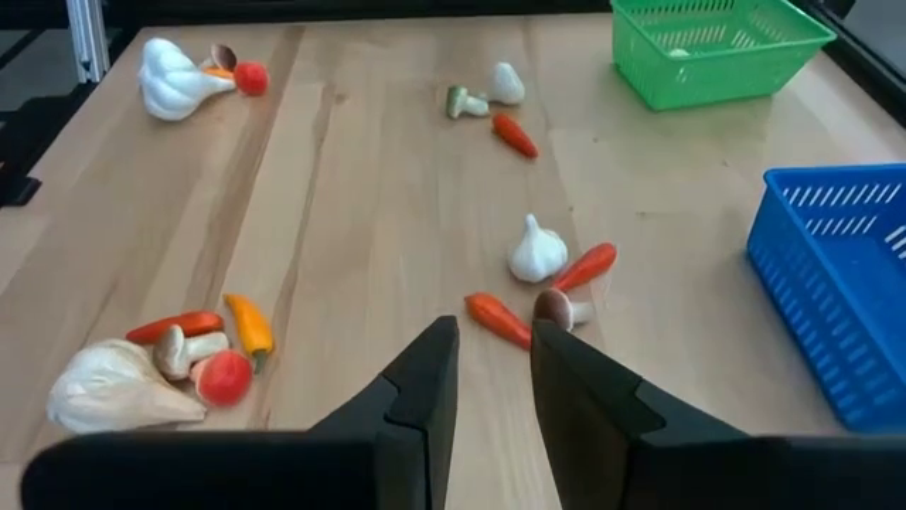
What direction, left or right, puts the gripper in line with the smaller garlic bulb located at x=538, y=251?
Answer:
right
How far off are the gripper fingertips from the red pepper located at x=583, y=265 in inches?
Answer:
7.6
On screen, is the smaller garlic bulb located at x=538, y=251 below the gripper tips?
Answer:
no
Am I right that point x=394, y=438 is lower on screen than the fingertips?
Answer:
yes
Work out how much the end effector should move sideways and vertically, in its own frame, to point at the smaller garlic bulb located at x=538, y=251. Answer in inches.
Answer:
right by 1.6, then down by 1.5
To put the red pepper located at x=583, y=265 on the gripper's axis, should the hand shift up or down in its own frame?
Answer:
down
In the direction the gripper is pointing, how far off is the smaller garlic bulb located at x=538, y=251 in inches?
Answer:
6.5
